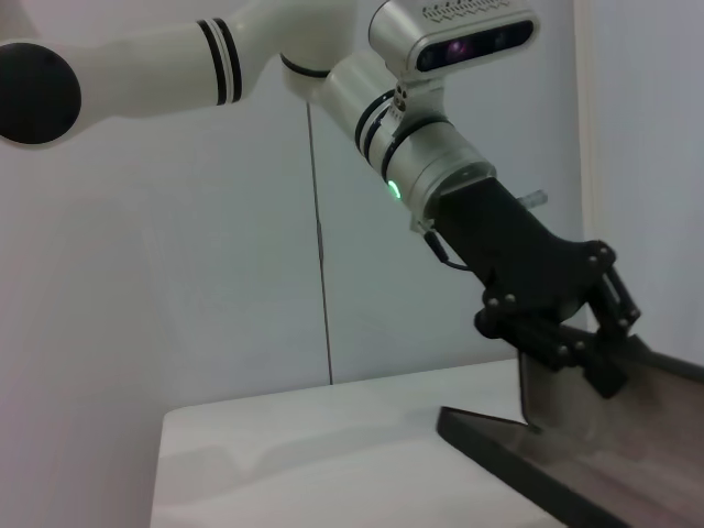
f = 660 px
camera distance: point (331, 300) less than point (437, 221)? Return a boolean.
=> False
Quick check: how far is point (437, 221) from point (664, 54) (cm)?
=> Approximately 47.4 centimetres.
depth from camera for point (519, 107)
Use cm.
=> Approximately 84.4 centimetres.
